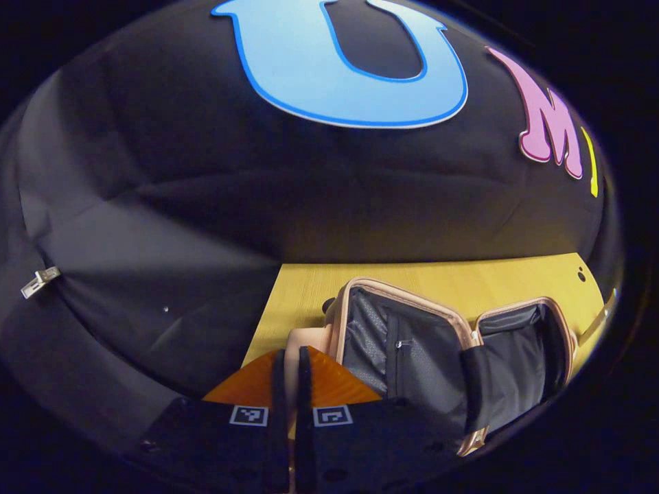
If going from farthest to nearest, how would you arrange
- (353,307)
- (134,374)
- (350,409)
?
(134,374), (353,307), (350,409)

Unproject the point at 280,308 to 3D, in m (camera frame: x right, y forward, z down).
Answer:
(-0.091, 0.403, 0.133)

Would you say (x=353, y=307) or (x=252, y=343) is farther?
(x=252, y=343)

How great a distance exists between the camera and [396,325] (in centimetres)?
18.1

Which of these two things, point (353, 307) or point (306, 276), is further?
point (306, 276)

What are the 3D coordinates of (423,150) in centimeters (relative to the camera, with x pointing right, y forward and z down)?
(13.2, 25.7, -14.7)

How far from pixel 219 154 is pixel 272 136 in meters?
0.081

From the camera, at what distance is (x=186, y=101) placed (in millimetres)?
176

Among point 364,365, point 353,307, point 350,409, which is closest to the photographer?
point 350,409

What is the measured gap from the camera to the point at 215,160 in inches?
10.25

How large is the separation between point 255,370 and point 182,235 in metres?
0.347

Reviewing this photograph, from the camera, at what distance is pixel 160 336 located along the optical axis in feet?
1.061

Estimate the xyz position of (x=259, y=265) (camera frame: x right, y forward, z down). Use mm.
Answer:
(-154, 470, 47)

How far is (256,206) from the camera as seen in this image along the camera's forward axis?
0.340m

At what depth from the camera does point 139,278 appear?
0.932 ft

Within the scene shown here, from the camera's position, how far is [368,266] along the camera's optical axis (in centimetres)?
49.8

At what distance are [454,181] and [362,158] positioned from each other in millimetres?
153

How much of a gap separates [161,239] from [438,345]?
0.439m

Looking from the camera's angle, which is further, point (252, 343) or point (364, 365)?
point (252, 343)

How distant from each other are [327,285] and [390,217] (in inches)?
8.00

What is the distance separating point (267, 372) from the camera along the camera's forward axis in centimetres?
9.3

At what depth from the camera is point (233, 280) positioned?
1.448 feet

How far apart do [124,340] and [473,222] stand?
0.721 m
